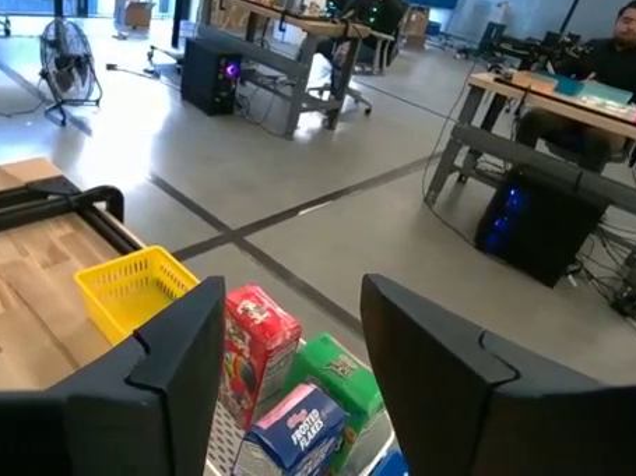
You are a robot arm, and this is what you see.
**Which way and how far, on each of its three axes, should the hand travel to reach the box located at (x=260, y=327)?**
Left: 0.4 inches, down: 6.4 inches and forward: 9.0 inches.

